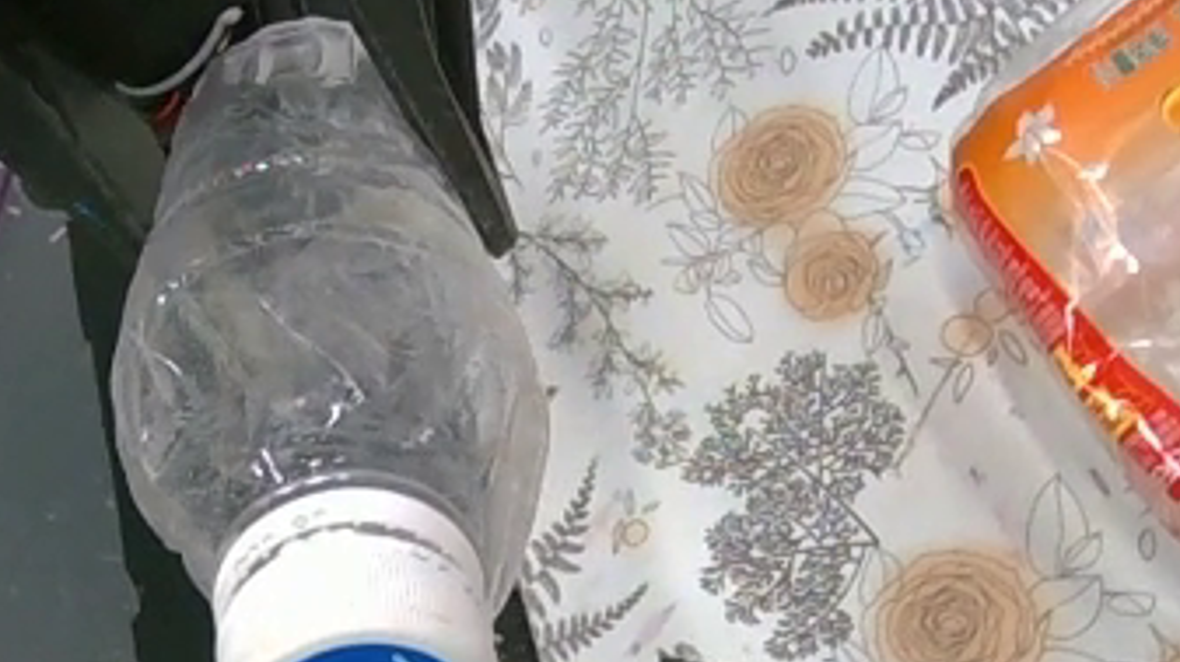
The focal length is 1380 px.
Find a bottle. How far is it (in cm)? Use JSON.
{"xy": [327, 390], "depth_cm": 17.1}
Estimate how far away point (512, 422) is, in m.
0.18
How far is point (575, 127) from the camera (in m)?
0.45
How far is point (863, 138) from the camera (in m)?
0.39
